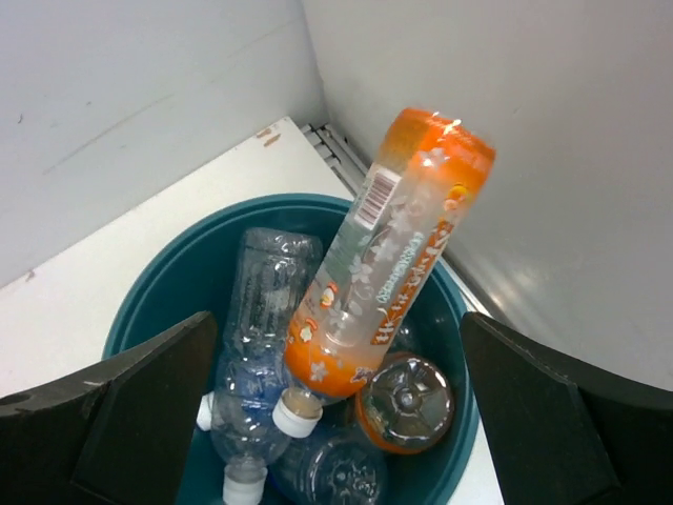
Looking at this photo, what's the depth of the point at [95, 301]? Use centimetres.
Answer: 57.6
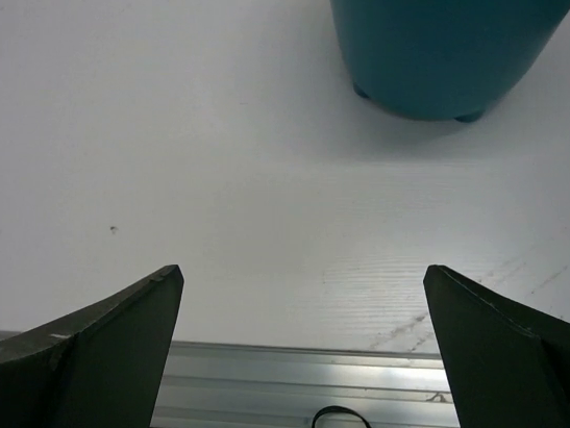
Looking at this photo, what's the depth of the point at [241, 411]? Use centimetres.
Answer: 39.1
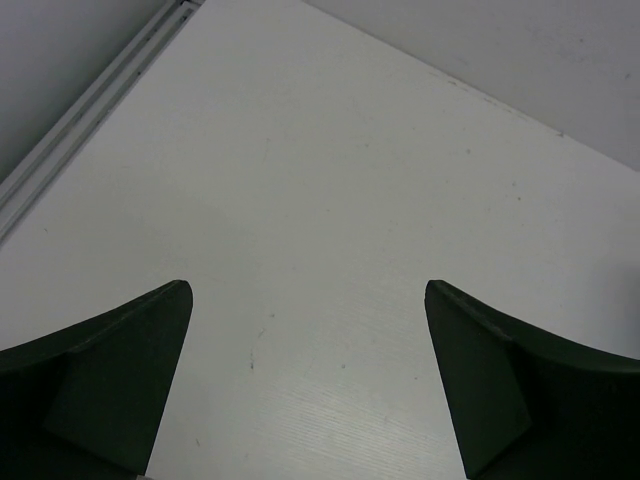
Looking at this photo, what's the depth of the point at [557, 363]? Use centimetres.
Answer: 6.9
